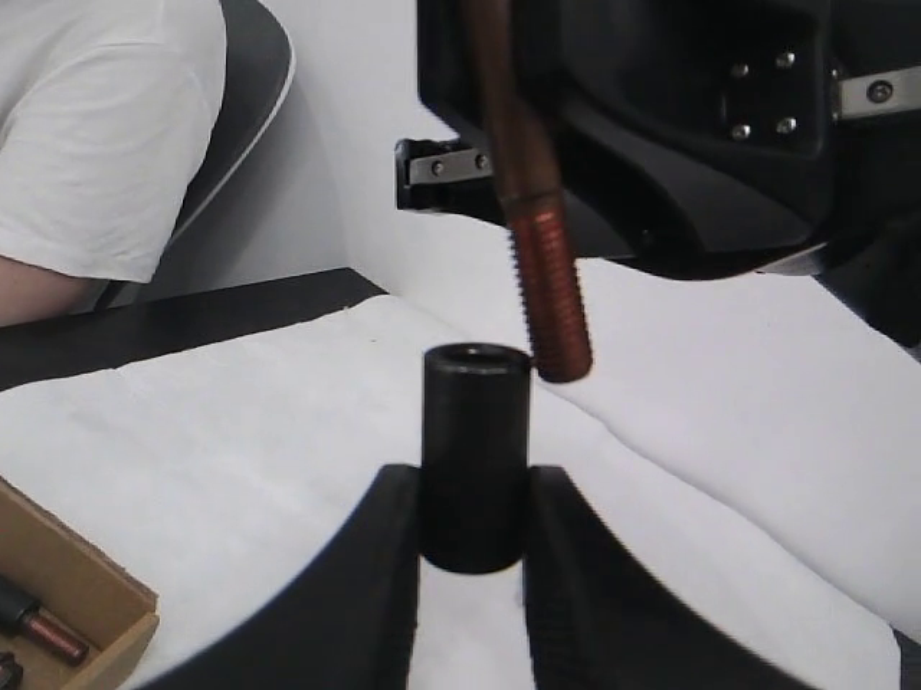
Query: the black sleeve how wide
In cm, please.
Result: Approx. 1.6 cm.
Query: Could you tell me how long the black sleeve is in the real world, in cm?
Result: Approx. 3.5 cm.
